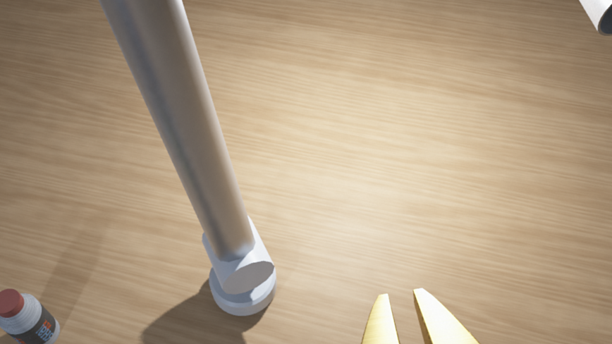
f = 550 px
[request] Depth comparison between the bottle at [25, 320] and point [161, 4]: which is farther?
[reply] Probably the bottle at [25, 320].
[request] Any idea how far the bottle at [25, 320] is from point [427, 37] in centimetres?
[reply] It's about 81.9 centimetres.
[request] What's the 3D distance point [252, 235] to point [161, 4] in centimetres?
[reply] I get 33.8 centimetres.
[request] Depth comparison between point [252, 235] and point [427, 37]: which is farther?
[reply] Point [427, 37] sits farther back.
